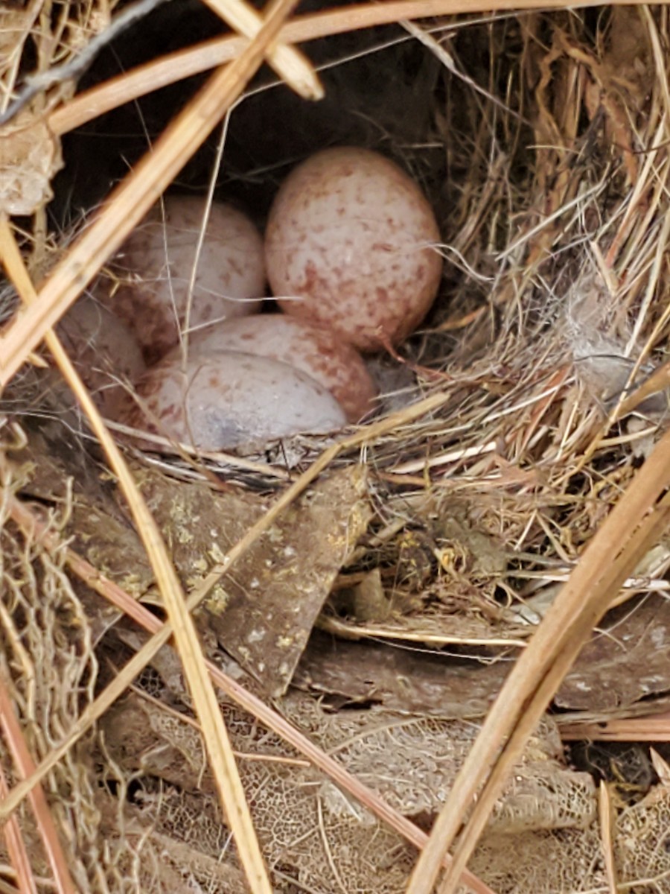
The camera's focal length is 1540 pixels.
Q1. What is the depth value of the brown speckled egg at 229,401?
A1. Approximately 13.0 cm.

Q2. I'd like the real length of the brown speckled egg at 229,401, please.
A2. Approximately 1.8 cm.

